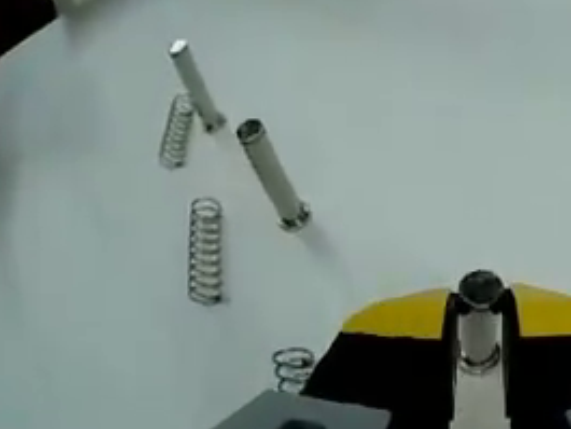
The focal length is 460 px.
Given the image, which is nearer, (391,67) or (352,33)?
(391,67)

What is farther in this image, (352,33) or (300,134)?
(352,33)

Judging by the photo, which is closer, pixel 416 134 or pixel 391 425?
pixel 391 425

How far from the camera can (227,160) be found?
0.26 meters

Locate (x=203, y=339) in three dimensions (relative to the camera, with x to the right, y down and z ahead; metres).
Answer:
(-0.039, 0.056, 0.198)

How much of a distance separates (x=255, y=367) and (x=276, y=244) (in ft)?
0.20

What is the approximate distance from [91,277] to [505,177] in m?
0.22

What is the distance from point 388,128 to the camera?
0.775 feet

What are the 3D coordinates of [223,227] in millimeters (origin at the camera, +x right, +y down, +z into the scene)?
(-32, 7, 232)

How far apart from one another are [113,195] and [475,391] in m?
0.23

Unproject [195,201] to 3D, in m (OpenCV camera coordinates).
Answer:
(-0.050, -0.005, 0.249)

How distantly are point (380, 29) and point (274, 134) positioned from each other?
116 millimetres

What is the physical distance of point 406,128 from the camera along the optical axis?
0.761 ft

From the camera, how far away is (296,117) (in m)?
0.27

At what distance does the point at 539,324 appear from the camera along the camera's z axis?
0.272 feet

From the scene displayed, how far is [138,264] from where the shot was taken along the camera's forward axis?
236 millimetres

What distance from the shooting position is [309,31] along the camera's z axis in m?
0.32

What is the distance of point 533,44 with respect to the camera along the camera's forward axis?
9.40 inches

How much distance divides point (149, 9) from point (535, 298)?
1.569 ft

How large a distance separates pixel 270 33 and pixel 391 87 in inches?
5.13

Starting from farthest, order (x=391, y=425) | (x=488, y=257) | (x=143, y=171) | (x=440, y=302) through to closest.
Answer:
1. (x=143, y=171)
2. (x=488, y=257)
3. (x=440, y=302)
4. (x=391, y=425)

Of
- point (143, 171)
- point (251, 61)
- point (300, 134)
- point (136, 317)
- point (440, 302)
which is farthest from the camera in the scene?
point (251, 61)

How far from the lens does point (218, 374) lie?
0.18 metres
